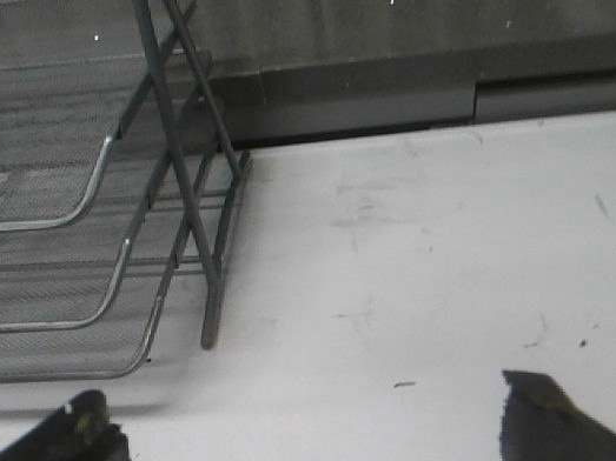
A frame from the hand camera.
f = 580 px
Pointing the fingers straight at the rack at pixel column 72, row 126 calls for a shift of 6.6 inches left and 0.8 inches up.
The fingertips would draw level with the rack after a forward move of 13.0 inches.
